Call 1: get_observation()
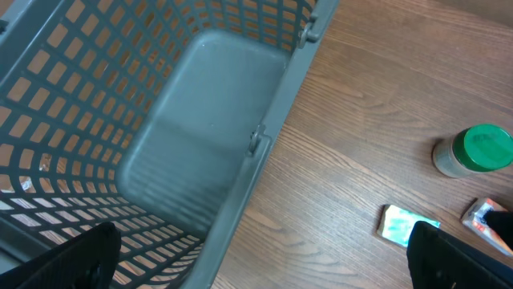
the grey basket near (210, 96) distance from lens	48 cm
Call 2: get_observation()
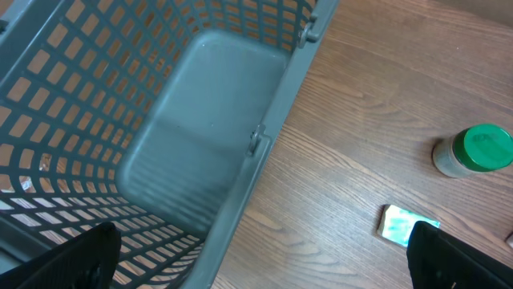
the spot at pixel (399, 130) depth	46 cm
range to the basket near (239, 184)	18 cm
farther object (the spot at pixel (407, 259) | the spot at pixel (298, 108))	the spot at pixel (298, 108)
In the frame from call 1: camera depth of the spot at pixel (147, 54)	42 cm
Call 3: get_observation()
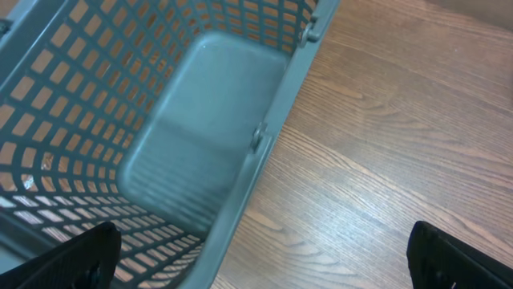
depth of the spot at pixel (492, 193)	42 cm
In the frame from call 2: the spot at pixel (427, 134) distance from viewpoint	45 cm
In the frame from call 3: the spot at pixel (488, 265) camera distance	6 cm
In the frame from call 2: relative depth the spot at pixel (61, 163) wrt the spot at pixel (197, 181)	-9 cm
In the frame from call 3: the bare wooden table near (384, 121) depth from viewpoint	47 cm
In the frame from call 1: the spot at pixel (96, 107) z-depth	37 cm
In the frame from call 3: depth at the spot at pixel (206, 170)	46 cm
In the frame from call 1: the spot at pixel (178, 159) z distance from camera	46 cm
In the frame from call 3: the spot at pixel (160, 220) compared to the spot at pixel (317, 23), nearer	the spot at pixel (317, 23)
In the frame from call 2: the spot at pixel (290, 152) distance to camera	47 cm
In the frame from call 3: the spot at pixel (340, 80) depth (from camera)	50 cm
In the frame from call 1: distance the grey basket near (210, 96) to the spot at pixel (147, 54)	12 cm
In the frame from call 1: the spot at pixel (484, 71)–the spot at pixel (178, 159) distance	58 cm
